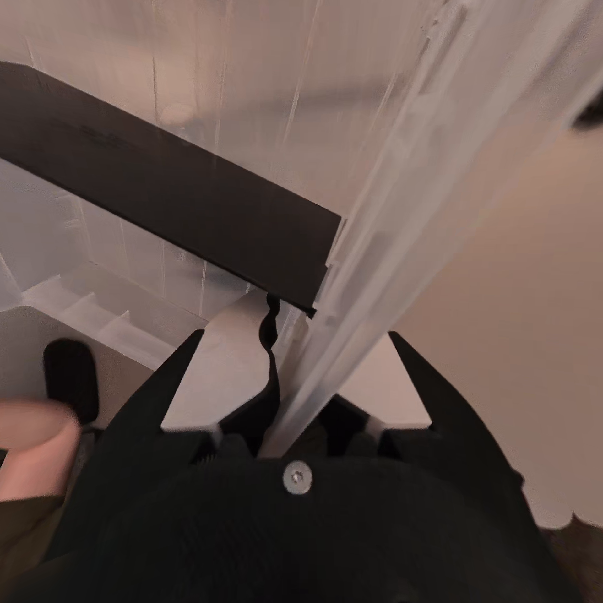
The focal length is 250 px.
Question: From where this photo was taken, how far away is the surface at (x=11, y=130)?
Answer: 8 centimetres

Question: distance camera the surface at (x=108, y=68)
Answer: 11 centimetres

Question: Estimate depth: the surface at (x=251, y=207).
Answer: 10 centimetres

